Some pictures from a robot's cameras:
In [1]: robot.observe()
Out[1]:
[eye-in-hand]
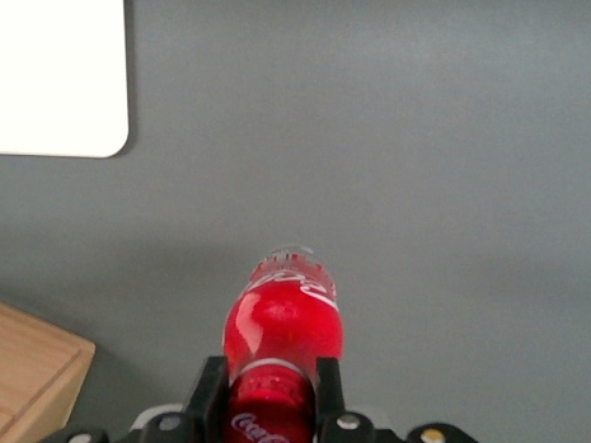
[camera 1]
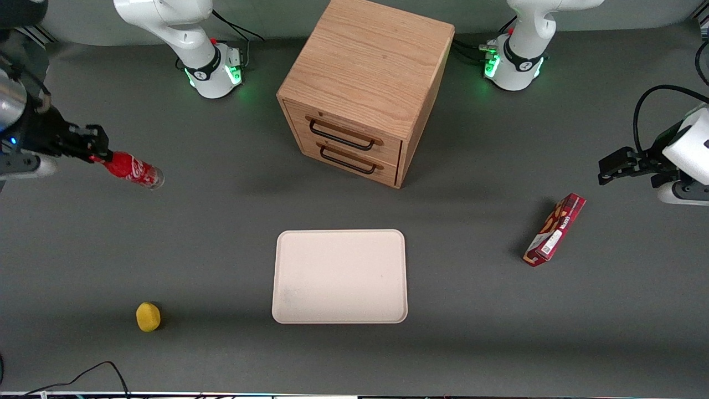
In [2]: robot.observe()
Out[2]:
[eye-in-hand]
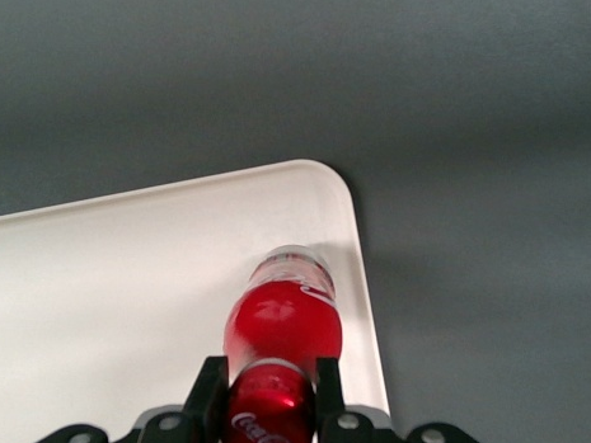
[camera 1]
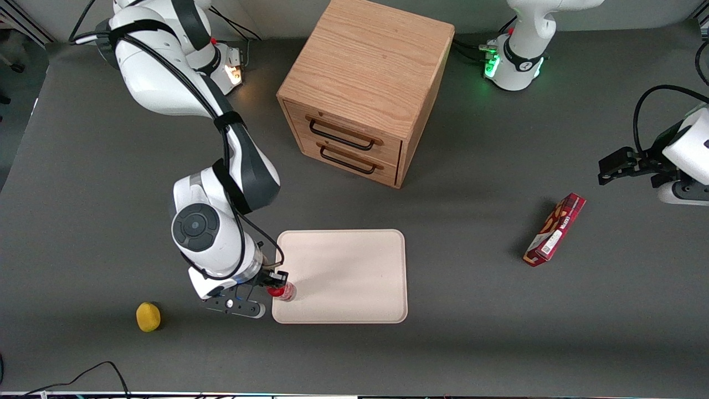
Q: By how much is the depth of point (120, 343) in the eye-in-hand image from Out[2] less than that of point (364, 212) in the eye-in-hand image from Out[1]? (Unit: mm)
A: 259 millimeters
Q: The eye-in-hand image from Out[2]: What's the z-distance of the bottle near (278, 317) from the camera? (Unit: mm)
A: 185 millimeters
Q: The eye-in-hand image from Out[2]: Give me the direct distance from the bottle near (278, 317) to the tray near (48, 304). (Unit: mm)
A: 242 millimeters
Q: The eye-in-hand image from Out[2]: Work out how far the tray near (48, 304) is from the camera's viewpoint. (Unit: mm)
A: 354 millimeters
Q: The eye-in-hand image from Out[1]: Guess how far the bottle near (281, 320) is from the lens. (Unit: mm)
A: 188 millimeters
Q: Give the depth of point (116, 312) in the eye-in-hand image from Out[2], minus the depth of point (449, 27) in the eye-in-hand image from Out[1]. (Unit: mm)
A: -206 millimeters
